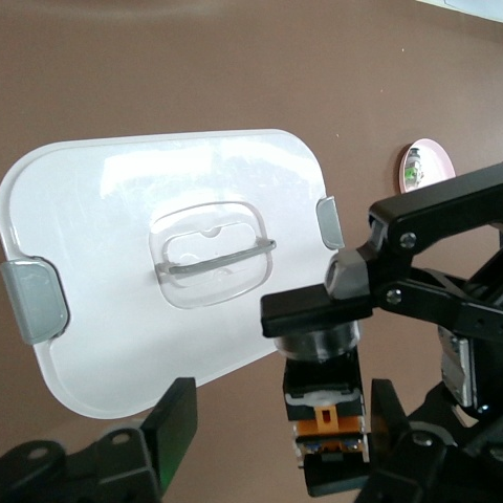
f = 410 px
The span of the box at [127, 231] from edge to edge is 12.8 inches.
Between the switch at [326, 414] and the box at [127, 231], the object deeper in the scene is the box.
